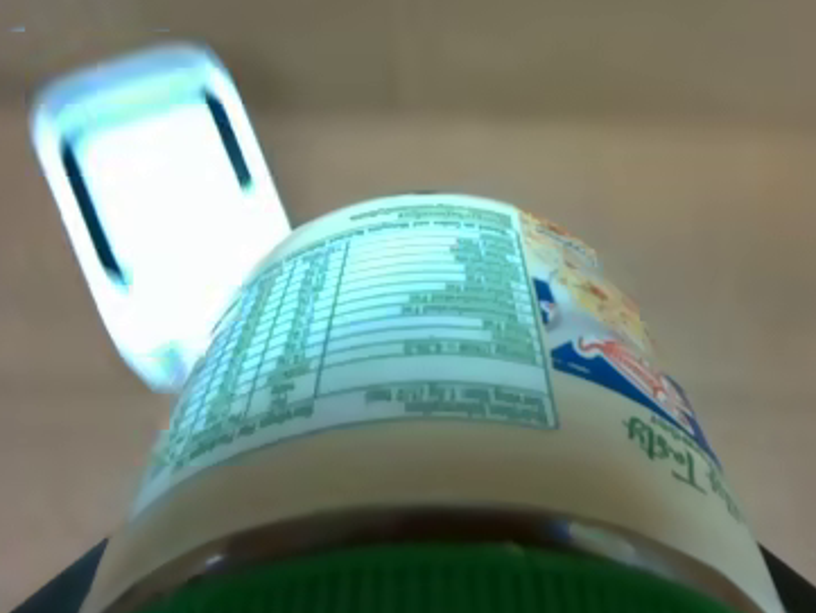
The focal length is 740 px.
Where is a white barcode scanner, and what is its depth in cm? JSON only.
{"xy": [150, 157], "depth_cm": 31.2}
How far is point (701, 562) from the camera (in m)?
0.067
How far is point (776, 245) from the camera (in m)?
0.396
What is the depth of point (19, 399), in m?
0.356
